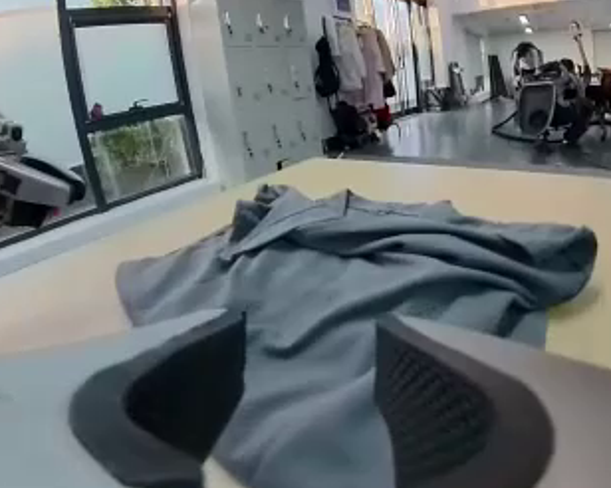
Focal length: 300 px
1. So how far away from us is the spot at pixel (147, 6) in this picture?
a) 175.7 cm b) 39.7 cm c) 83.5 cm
a)
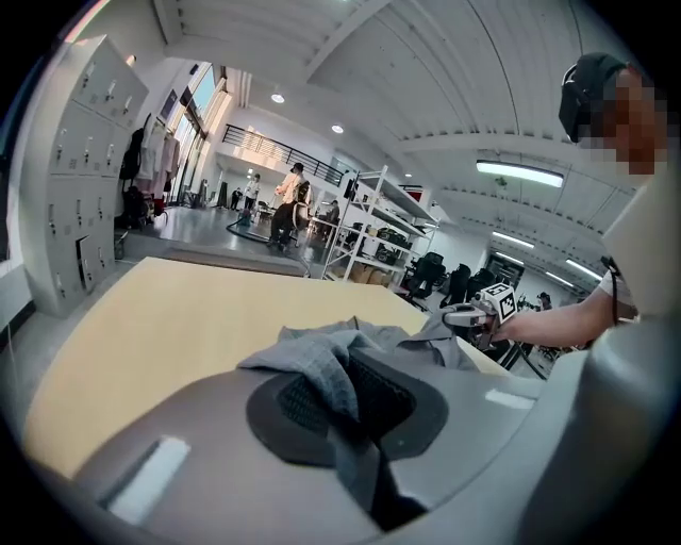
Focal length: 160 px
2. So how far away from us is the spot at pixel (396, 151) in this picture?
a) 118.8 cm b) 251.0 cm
b)
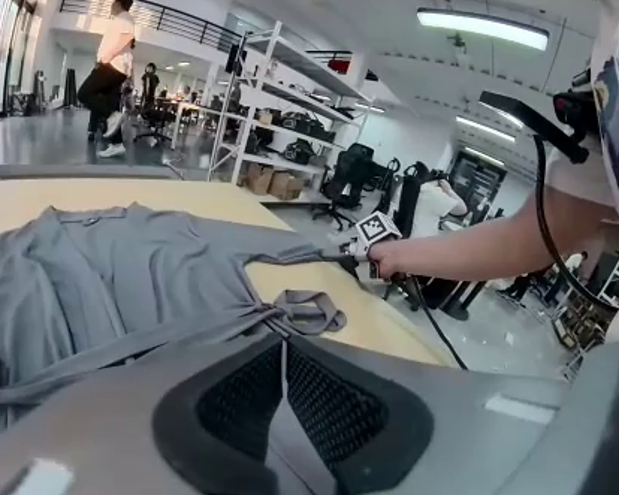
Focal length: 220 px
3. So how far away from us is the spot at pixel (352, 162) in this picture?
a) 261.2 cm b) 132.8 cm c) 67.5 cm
a)
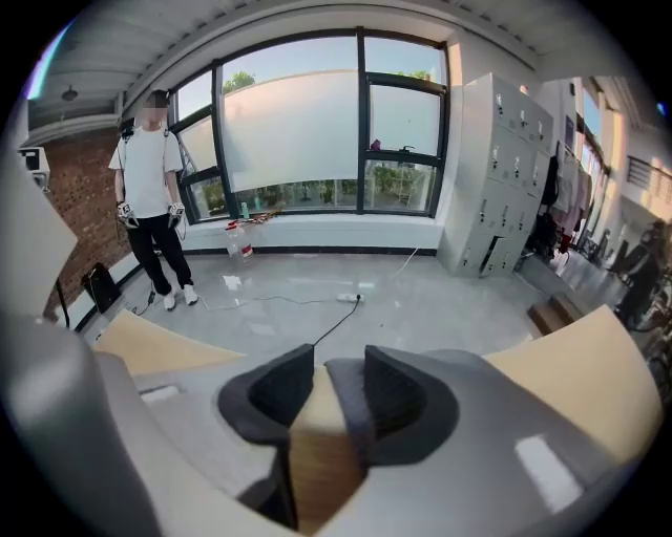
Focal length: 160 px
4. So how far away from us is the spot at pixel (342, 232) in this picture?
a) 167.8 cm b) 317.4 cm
a)
